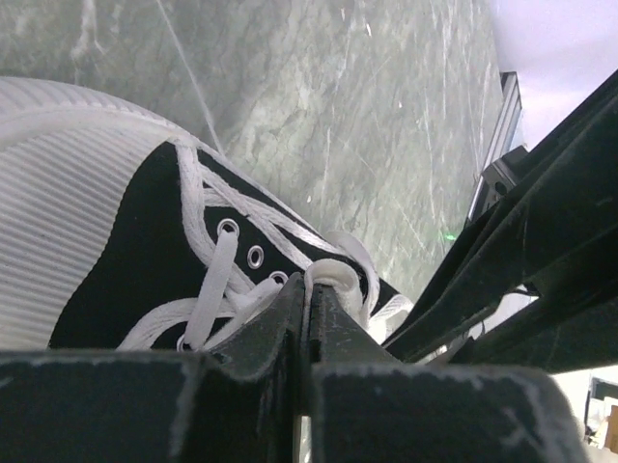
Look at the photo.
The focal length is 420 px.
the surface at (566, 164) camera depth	89 mm.
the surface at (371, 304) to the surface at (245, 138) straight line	100 mm.
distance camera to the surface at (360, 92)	281 mm.
